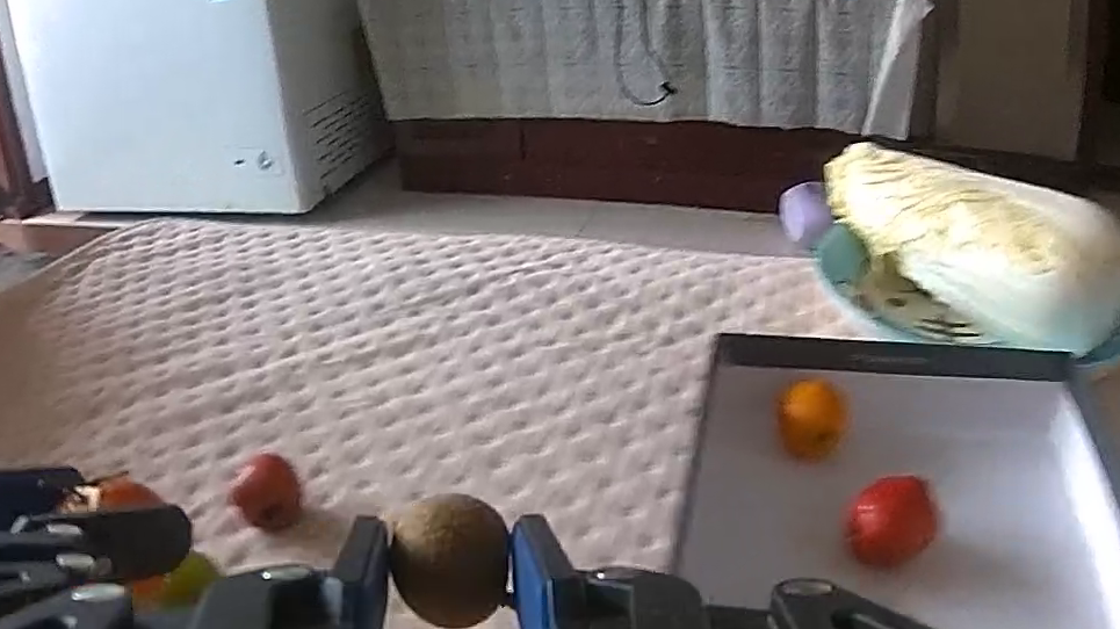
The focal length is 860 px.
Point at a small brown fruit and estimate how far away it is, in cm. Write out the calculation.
Location: (446, 541)
Endpoints: (446, 495), (453, 628)
Span in the image = √((453 - 446)² + (628 - 495)²) = 133 px
Physical span ≈ 2.2 cm
Depth = focal length × physical span / span in the image = 860 × 2.2 / 133 = 14.2 cm
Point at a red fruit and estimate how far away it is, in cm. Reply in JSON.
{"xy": [891, 525], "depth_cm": 27.2}
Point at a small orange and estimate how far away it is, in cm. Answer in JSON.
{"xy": [814, 414], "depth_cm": 33.8}
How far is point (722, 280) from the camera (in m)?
0.508
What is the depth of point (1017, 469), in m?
0.316
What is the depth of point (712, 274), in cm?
51.5
